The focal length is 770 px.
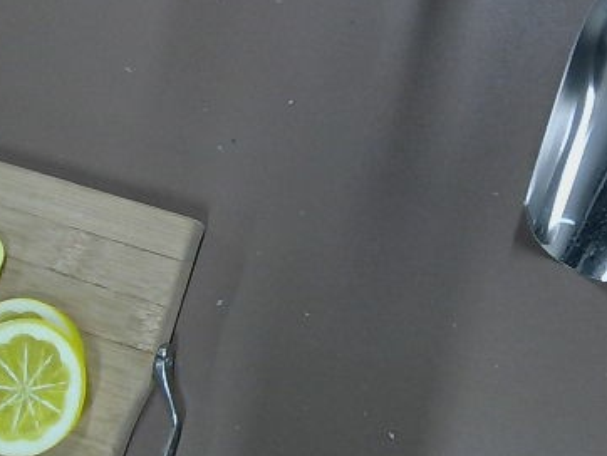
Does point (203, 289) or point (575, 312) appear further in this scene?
point (203, 289)

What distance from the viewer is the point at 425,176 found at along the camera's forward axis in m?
0.37

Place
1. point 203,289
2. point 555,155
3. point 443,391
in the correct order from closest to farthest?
1. point 555,155
2. point 443,391
3. point 203,289

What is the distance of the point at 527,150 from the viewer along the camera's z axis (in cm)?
36.0

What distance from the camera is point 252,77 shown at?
0.39 metres

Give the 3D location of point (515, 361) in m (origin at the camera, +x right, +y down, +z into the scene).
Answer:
(0.098, 0.062, 0.350)

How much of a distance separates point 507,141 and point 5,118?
25.6 cm

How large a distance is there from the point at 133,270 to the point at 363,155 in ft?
0.40

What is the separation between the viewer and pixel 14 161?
41.3cm

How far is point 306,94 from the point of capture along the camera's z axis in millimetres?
386

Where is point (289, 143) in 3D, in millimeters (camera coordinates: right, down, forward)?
(-7, -42, 384)

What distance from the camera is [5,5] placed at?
0.42m

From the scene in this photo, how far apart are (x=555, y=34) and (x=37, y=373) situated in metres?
0.29

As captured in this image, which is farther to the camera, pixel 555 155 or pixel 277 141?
pixel 277 141

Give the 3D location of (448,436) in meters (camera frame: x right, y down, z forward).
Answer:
(0.067, 0.097, 0.353)

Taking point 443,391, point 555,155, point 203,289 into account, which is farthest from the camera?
point 203,289

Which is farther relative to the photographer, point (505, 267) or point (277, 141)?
point (277, 141)

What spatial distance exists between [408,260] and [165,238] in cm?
11.6

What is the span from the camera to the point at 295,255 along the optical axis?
37.7 cm

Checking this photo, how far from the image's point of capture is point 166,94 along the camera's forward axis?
1.313ft

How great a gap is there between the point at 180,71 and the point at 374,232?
130mm

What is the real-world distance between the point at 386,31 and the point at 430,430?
0.19 meters

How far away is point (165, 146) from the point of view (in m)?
0.40
